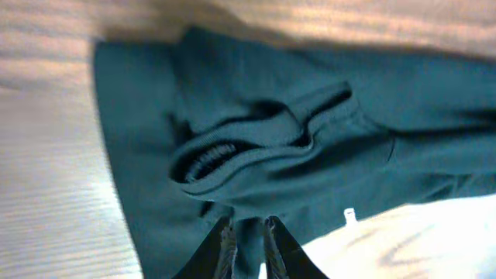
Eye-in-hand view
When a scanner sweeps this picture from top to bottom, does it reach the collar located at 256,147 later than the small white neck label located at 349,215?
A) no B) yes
A
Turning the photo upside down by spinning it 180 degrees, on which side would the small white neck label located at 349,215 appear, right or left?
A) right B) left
B
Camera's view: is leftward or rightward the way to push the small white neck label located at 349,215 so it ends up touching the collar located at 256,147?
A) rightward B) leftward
B
